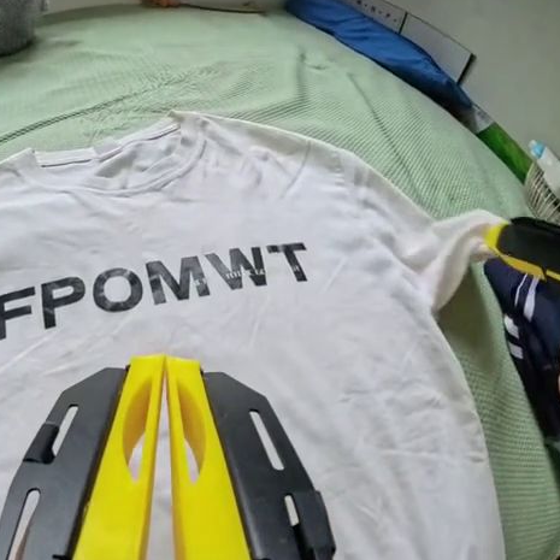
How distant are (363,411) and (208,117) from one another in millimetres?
397

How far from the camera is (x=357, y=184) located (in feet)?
1.418

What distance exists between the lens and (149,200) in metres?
0.336

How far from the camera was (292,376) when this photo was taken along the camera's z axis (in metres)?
0.269

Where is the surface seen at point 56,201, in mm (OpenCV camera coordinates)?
(-214, -93, 295)

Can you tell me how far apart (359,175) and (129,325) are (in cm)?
33.2

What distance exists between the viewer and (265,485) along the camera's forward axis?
72 millimetres

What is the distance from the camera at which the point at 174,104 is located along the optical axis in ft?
1.671

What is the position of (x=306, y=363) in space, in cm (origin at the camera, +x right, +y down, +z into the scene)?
(2.3, 6.6, 28.0)

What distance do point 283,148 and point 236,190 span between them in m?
0.115

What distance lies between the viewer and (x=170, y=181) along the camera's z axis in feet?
1.182

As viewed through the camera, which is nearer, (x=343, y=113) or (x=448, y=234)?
(x=448, y=234)

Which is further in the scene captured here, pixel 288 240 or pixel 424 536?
pixel 288 240

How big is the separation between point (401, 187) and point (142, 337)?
43.8 centimetres

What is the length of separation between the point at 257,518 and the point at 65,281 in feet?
0.890

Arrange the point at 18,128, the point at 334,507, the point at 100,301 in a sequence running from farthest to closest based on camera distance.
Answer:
the point at 18,128, the point at 100,301, the point at 334,507

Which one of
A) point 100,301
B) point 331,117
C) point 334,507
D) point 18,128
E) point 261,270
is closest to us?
point 334,507

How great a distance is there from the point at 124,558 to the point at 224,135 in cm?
45.9

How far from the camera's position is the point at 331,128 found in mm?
566

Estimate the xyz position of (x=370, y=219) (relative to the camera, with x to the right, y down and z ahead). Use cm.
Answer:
(10.5, -7.1, 40.3)

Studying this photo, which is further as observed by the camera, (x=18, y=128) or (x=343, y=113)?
(x=343, y=113)

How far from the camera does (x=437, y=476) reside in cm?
26.5

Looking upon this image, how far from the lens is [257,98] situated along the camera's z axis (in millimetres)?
576
